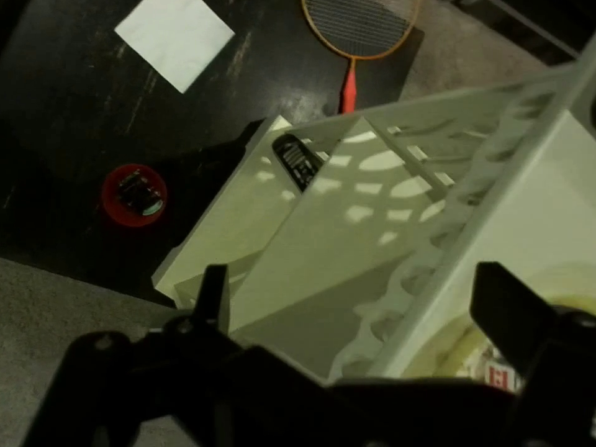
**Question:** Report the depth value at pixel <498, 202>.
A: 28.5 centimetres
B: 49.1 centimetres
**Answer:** A: 28.5 centimetres

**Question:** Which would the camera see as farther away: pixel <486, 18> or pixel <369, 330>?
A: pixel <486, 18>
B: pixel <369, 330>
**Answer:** A: pixel <486, 18>

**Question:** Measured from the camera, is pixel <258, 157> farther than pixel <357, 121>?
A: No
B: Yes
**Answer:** B: Yes

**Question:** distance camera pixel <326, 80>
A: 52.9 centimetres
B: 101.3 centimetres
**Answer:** B: 101.3 centimetres

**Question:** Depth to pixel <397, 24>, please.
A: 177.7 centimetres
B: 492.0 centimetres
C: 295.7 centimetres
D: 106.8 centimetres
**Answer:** D: 106.8 centimetres

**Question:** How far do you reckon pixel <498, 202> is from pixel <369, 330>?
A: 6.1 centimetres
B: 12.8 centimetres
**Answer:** B: 12.8 centimetres

